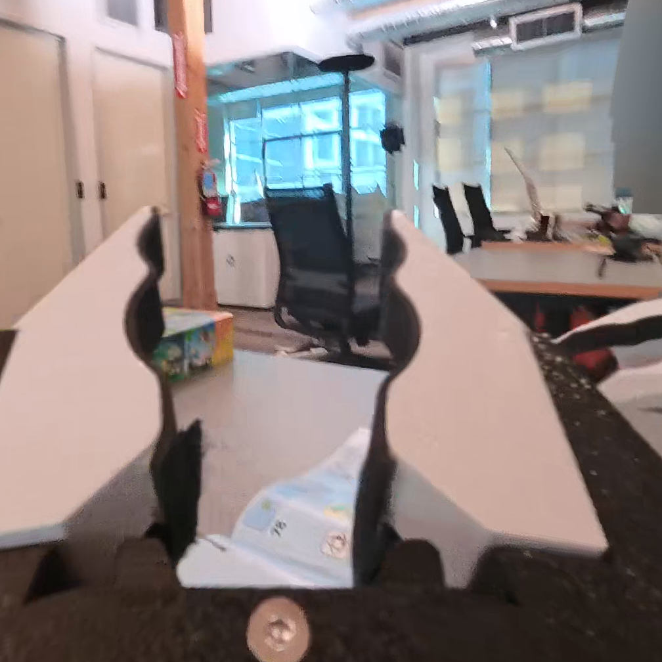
point-to-point distance the pale blue instruction booklet at pixel (297, 516)–the grey table at pixel (270, 406)	22.5 centimeters
the pale blue instruction booklet at pixel (297, 516) distance from viewpoint	33.0 centimeters
the grey table at pixel (270, 406) distance from lens	54.8 centimeters
camera proximity point (83, 327) vs point (88, 107)	point (83, 327)
point (649, 242)-point (504, 506) closer to camera	point (504, 506)
lens-to-point (481, 322) distance	9.8 centimeters
depth to point (387, 458)	7.5 centimeters
distance from point (481, 322) to point (649, 242)	291.3 centimeters
